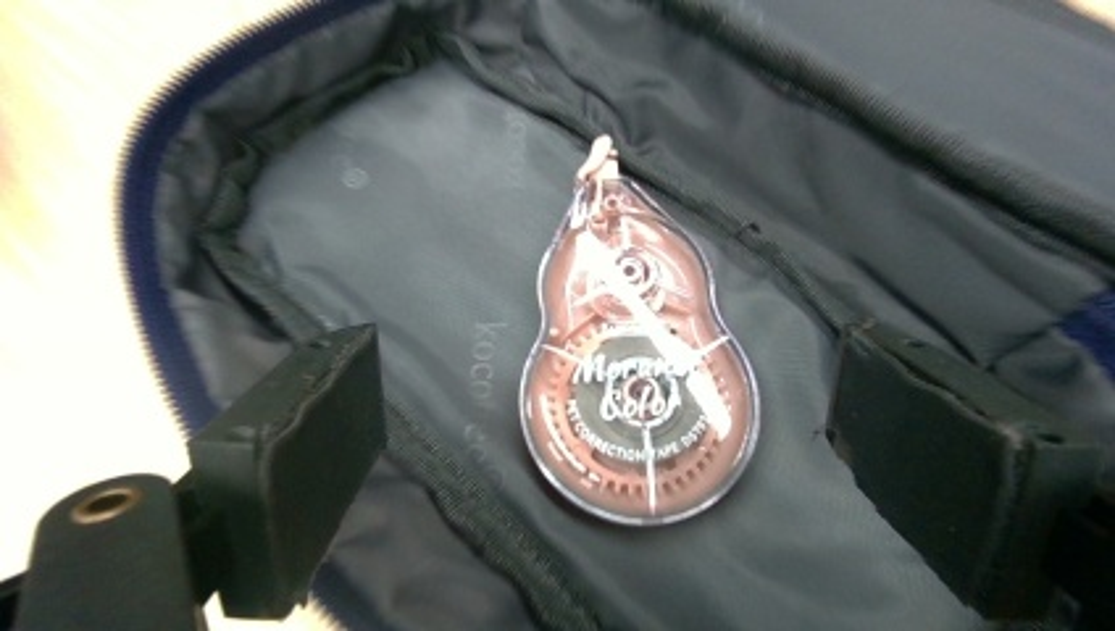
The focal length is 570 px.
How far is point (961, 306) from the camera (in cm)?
12.3
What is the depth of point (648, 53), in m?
0.151
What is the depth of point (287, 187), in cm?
16.0
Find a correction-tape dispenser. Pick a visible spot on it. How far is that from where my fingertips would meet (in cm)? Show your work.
Where the fingertips would meet: at (601, 348), depth ≈ 11.2 cm
Correction-tape dispenser: at (637, 382), depth ≈ 13.6 cm
Ahead = object depth − fingertip depth = 13.6 − 11.2 = 2.4 cm
Right of the fingertips ≈ 1.0 cm
Down from the fingertips ≈ 0.9 cm
Total distance = √(ahead² + right² + down²) = √(2.4² + 1.0² + 0.9²) = 2.8 cm
